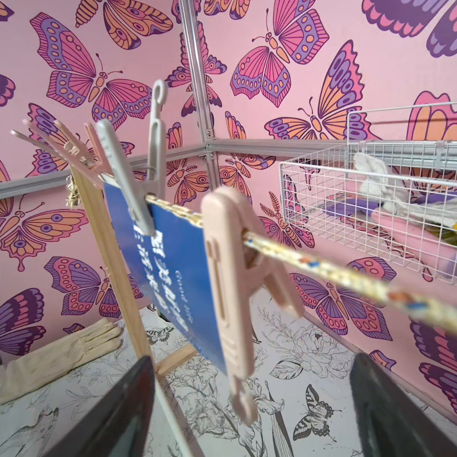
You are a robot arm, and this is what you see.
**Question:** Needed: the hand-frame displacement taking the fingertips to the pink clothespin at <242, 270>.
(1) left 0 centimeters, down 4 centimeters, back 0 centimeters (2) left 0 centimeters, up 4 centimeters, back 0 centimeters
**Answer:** (2)

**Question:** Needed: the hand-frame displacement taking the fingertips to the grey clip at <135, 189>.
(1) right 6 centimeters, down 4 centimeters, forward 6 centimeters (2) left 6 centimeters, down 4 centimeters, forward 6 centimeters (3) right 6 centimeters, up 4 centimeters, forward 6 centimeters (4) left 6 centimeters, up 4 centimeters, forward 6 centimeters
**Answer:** (4)

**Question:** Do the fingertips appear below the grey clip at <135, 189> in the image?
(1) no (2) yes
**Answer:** (2)

